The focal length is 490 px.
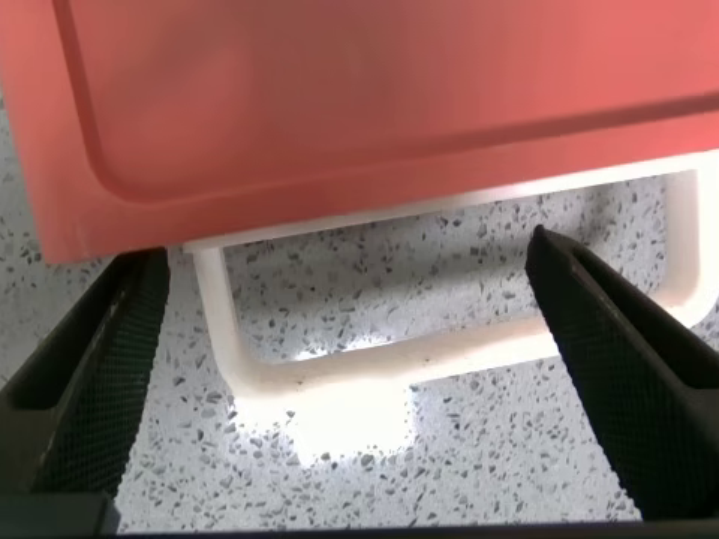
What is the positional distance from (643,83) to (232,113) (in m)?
0.082

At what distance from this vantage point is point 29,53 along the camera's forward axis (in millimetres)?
79

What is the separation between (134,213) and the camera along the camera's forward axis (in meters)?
0.085

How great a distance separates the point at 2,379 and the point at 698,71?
0.215m

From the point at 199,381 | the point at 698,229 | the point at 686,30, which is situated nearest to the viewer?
the point at 686,30

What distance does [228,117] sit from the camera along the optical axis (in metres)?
0.088

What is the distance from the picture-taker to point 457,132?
0.314ft

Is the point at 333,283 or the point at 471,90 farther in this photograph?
the point at 333,283

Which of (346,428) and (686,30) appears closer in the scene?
(686,30)

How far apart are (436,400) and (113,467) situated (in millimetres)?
130

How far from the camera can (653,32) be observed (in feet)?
0.334

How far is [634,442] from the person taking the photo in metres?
0.087

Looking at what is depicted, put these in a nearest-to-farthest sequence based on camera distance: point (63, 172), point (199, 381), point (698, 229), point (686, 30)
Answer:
point (63, 172), point (686, 30), point (698, 229), point (199, 381)

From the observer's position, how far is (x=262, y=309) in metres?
0.171

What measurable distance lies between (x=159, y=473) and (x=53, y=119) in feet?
0.459

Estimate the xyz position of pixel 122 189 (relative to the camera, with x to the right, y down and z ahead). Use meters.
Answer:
(-0.044, -0.015, 0.085)

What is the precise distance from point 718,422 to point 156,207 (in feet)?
0.310

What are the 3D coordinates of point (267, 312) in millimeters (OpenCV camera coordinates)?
(-33, 15, 172)

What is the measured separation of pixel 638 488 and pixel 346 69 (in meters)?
0.090

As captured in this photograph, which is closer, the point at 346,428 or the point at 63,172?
the point at 63,172

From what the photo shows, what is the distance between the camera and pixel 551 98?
9.9 cm

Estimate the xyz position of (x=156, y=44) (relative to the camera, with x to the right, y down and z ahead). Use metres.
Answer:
(-0.037, -0.042, 0.085)

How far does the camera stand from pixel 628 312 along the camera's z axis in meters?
0.096
